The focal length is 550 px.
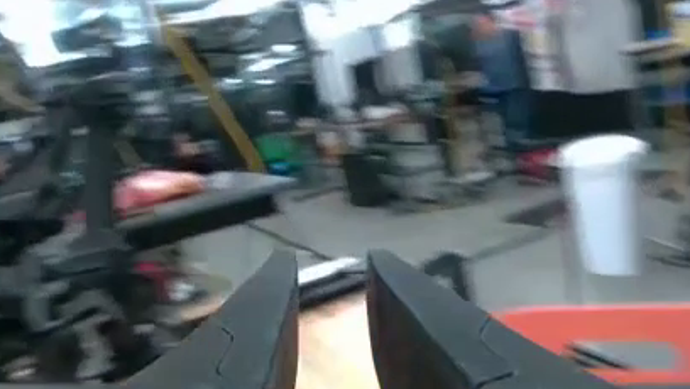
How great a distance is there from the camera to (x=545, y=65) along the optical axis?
410.8 centimetres

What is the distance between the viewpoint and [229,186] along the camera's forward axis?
1.157m

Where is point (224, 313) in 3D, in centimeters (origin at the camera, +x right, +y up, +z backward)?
(-1.7, -1.7, -7.5)

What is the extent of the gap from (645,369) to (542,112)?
163.20 inches

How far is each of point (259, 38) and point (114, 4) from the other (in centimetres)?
120.6

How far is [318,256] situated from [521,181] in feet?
6.068

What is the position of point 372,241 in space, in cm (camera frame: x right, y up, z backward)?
(17.6, -31.3, -378.6)

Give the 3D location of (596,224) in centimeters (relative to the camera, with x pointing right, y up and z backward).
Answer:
(107.9, -12.5, -250.8)

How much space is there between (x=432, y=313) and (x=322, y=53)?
477.9 centimetres

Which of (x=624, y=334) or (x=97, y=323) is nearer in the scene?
(x=624, y=334)

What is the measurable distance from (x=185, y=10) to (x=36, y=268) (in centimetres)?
423.2

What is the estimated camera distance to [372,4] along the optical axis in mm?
4611

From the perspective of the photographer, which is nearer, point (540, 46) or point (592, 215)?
point (592, 215)

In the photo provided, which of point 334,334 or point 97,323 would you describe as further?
point 334,334

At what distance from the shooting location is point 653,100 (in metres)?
3.802

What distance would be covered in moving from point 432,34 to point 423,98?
514mm

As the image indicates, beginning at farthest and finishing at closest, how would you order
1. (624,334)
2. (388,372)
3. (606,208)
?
(606,208), (624,334), (388,372)

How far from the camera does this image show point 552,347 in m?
0.376

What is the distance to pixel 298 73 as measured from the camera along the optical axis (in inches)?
185.90

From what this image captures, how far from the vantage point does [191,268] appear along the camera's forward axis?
378.1 centimetres

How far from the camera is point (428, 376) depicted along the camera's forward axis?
0.251ft

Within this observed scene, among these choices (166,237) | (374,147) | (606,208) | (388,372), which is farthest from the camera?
(374,147)

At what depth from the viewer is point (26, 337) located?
0.464 m
